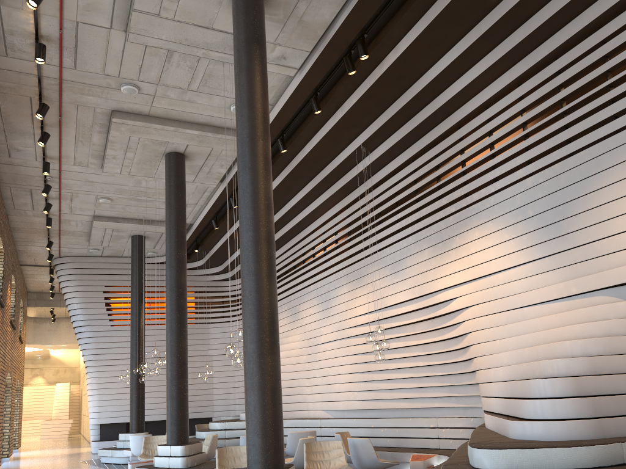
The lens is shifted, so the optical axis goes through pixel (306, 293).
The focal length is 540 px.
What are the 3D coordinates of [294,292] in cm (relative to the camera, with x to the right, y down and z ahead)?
(-29, -1, 1348)

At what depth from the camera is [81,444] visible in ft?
69.6

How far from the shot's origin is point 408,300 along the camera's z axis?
359 inches

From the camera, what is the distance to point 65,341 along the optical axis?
91.6 feet

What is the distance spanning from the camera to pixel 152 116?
903 cm

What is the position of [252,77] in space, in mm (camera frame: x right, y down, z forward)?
(-591, -2365, 5908)

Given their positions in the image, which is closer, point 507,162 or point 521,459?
point 521,459

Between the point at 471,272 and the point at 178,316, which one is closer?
the point at 471,272

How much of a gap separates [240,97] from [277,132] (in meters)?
3.58

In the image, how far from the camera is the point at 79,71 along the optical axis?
773 centimetres

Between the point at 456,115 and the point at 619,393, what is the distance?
15.5 feet

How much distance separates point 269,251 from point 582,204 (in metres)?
3.53

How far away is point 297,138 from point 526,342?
5.47m

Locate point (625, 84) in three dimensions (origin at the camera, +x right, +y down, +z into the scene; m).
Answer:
(3.30, -2.16, 5.58)

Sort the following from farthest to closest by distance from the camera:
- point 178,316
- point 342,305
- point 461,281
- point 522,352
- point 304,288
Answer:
1. point 304,288
2. point 342,305
3. point 178,316
4. point 461,281
5. point 522,352

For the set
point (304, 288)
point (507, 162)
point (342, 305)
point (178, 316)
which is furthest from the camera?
point (304, 288)

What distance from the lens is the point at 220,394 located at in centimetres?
1735

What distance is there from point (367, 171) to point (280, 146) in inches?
65.7

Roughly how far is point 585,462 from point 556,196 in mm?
3389

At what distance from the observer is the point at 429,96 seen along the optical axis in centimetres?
785

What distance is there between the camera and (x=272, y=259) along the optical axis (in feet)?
18.4

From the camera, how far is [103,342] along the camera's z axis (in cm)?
1708
